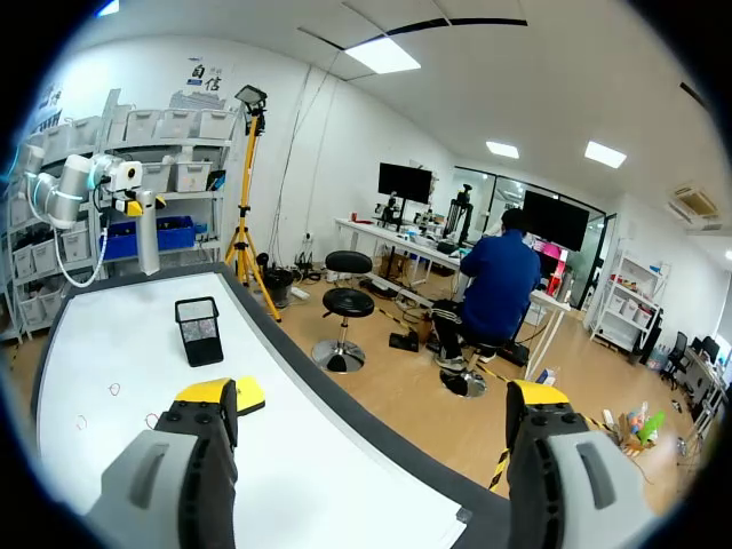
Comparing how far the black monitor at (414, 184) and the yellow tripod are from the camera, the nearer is the yellow tripod.
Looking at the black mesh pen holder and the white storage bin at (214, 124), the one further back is the white storage bin.
